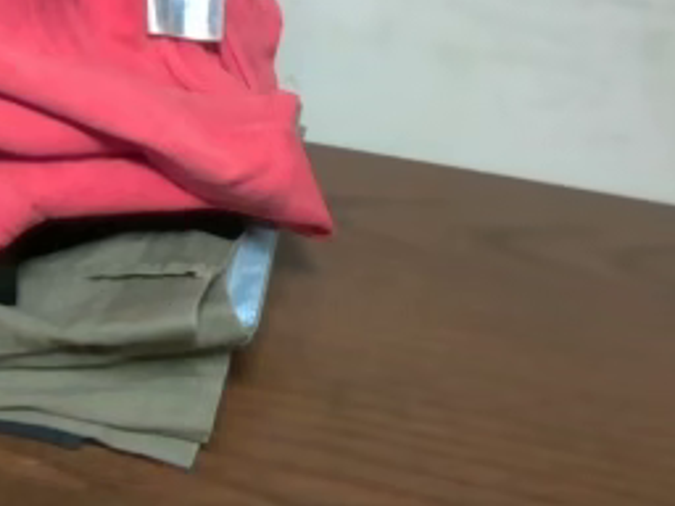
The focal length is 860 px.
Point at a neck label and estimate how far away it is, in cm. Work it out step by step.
Position in the image: (183, 1)
Endpoints: (148, 1), (222, 1)
Size in pixels = 222 - 148 = 74 px
True size: about 3.3 cm
Depth = focal length * true size / size in pixels = 860 * 3.3 / 74 = 38.4 cm
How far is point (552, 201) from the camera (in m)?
0.603
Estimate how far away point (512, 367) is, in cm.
42.7
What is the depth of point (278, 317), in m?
0.423
